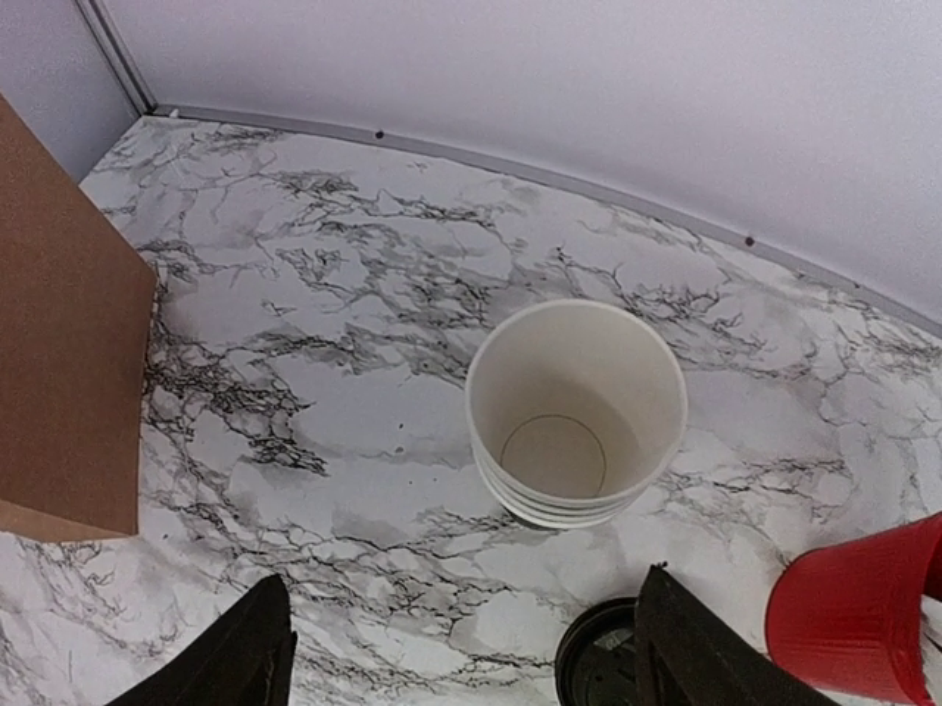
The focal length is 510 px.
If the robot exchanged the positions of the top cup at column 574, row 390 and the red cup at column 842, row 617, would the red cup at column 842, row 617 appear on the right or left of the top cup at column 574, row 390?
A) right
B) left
B
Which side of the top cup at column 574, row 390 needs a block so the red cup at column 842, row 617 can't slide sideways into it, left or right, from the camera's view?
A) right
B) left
A
